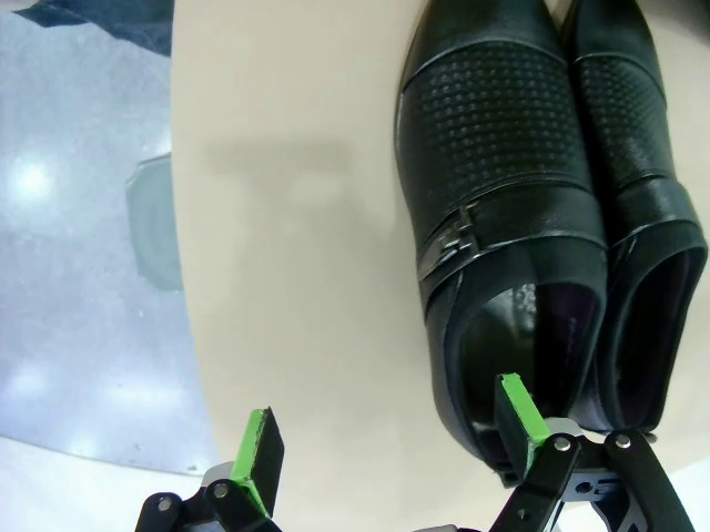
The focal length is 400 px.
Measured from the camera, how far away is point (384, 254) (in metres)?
0.230

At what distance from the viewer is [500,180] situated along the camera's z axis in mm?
150

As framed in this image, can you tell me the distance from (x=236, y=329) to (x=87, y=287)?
47.40 inches

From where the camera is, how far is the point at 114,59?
88.9 cm

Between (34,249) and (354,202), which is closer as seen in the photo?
(354,202)

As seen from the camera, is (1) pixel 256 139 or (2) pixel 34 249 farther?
(2) pixel 34 249

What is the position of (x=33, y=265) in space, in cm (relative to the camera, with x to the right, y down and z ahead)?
(-115.1, -7.6, 106.5)

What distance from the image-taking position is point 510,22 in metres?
0.154

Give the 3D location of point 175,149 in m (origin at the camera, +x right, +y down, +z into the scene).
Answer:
(-0.107, -0.079, 0.203)

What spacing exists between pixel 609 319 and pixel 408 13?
0.190m

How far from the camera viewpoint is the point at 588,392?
0.596 feet

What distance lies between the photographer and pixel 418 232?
19.2cm

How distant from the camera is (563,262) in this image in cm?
13.4

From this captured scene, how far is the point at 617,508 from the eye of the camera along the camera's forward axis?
0.267 feet

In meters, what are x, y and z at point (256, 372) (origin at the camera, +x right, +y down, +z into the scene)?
(-0.069, 0.056, 0.251)

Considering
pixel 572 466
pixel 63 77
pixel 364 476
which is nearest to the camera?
pixel 572 466

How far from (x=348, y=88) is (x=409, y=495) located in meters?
0.301

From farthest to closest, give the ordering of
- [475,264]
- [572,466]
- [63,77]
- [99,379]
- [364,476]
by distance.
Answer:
[99,379]
[63,77]
[364,476]
[475,264]
[572,466]

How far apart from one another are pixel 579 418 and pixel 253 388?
0.204 metres

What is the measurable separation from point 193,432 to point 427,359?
1312mm

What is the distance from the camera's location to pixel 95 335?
1.165 meters

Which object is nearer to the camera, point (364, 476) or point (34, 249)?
point (364, 476)

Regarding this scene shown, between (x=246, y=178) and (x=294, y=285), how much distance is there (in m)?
0.068
